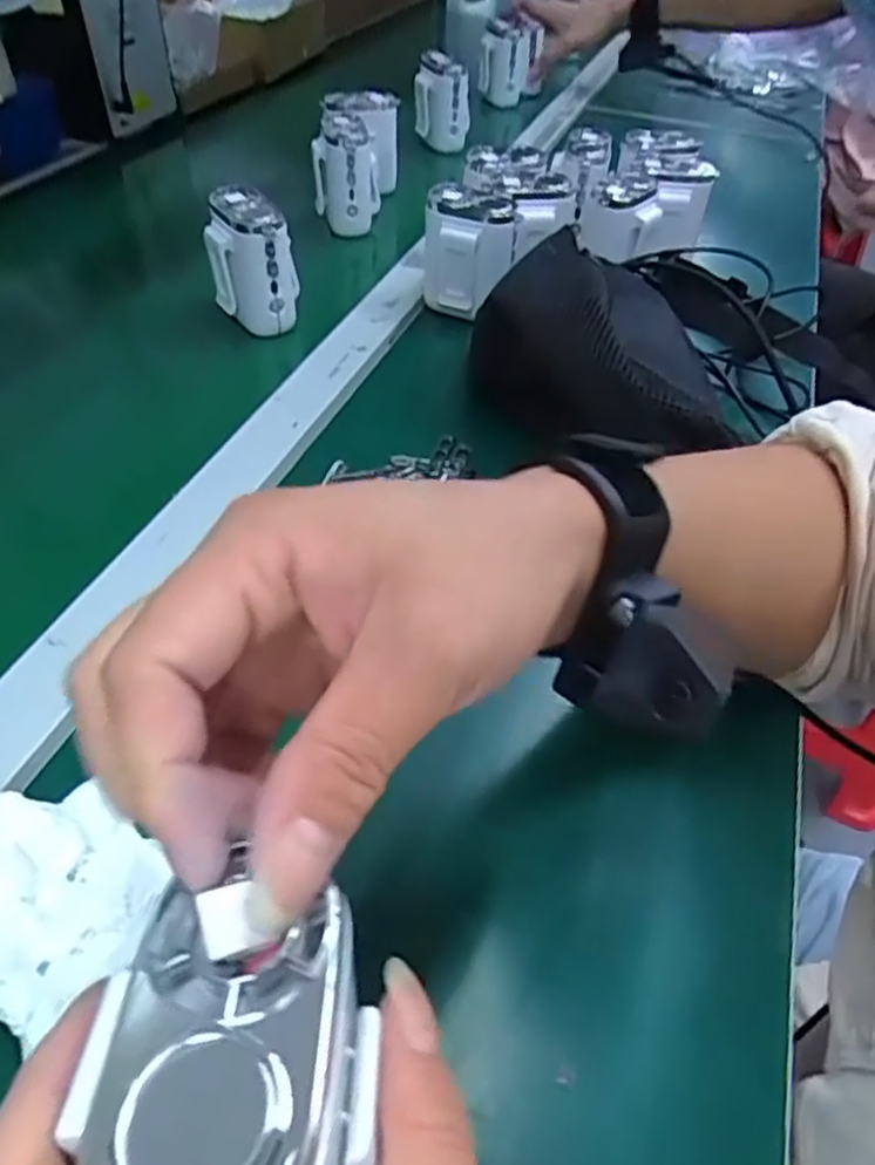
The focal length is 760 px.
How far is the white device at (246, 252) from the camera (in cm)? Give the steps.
Endpoints: (235, 185), (265, 338)
Real span ≈ 11.3 cm
Span in the image = √((265 − 235)² + (338 − 185)²) = 156 px
Depth = focal length × real span ÷ span in the image = 760 × 11.3 ÷ 156 = 55.1 cm
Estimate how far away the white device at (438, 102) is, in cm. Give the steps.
Endpoints: (438, 50), (442, 153)
Real span ≈ 11.5 cm
Span in the image = √((442 − 438)² + (153 − 50)²) = 103 px
Depth = focal length × real span ÷ span in the image = 760 × 11.5 ÷ 103 = 84.9 cm
